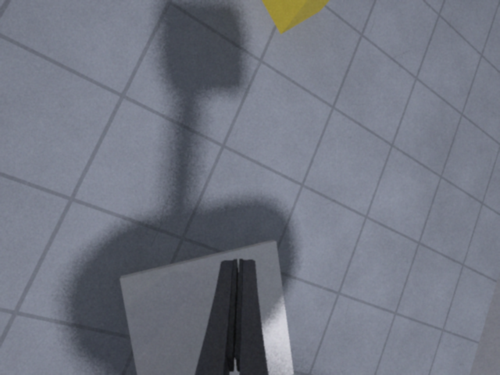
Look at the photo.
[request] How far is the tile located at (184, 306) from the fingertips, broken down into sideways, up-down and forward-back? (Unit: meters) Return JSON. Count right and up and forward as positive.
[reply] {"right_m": -0.028, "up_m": -0.030, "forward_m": 0.000}
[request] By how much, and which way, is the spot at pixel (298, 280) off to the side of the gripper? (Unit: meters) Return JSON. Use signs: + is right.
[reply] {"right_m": 0.035}
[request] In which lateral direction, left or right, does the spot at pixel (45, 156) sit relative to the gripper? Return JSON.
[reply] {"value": "left"}
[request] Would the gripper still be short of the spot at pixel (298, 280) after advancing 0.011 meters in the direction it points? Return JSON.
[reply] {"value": true}
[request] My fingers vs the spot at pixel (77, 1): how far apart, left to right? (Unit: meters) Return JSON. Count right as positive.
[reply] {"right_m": -0.073}
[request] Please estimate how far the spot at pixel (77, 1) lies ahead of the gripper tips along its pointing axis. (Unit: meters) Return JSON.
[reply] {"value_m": 0.063}
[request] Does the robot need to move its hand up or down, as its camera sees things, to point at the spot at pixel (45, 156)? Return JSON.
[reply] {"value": "up"}
